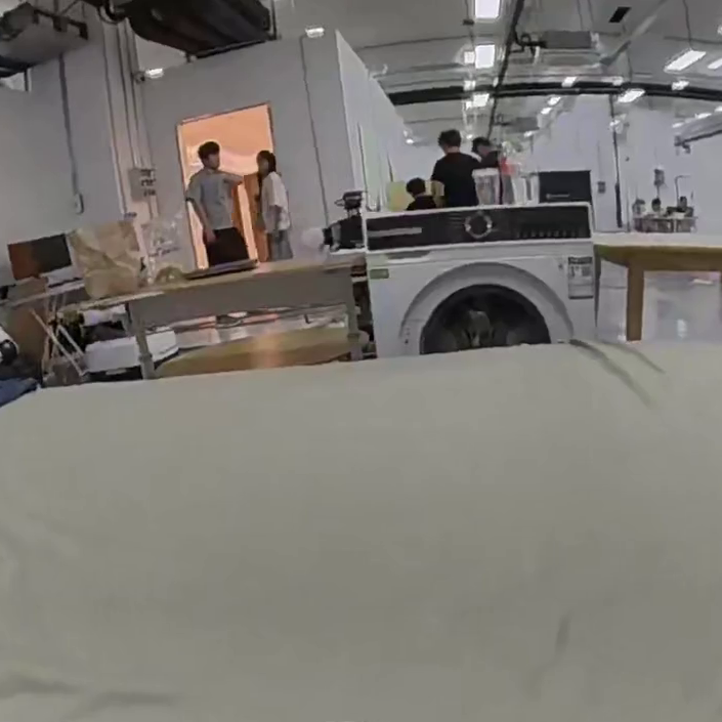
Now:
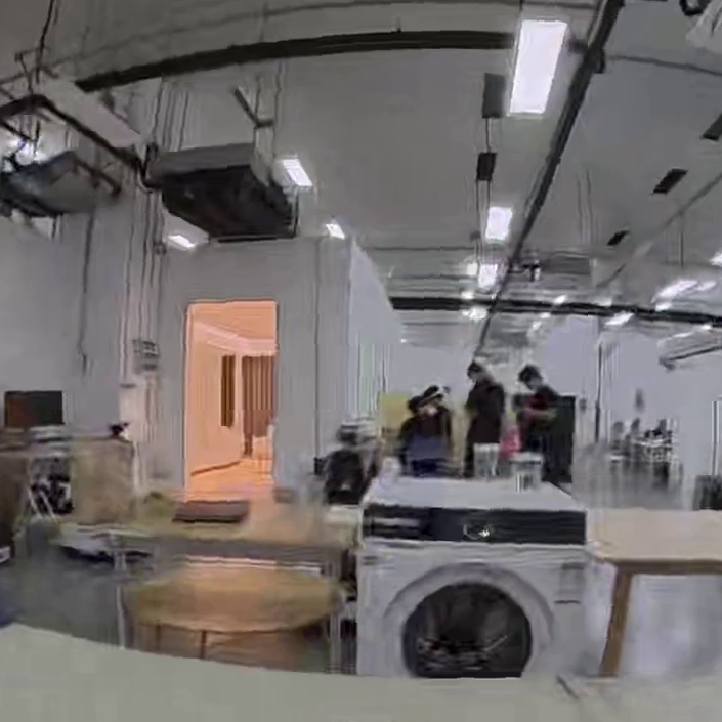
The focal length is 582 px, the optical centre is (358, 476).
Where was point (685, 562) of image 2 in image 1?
[694, 253]
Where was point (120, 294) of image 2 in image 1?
[105, 130]
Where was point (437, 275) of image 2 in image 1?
[434, 67]
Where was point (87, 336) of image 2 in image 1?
[80, 177]
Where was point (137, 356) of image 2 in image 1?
[135, 185]
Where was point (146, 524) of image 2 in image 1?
[157, 289]
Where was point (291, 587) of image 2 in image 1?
[310, 339]
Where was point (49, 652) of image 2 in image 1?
[73, 396]
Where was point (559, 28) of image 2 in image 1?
out of view
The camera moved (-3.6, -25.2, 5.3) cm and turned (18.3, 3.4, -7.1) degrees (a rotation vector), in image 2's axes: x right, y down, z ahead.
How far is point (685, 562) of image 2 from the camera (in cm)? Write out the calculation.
In image 1: (694, 253)
Lens distortion: too large to triangulate
Depth ≈ 131.0 cm
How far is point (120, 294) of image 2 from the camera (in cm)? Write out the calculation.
In image 1: (105, 130)
Lens distortion: too large to triangulate
Depth ≈ 587.3 cm
